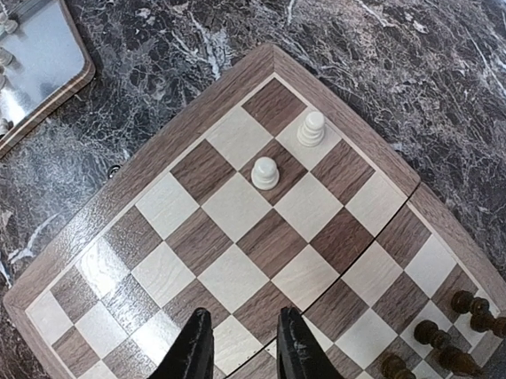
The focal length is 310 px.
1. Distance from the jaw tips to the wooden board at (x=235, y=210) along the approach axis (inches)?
~3.4 inches
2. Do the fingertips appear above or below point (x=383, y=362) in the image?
above
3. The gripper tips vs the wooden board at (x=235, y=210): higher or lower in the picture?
lower
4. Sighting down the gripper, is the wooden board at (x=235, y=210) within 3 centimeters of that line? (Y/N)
Y
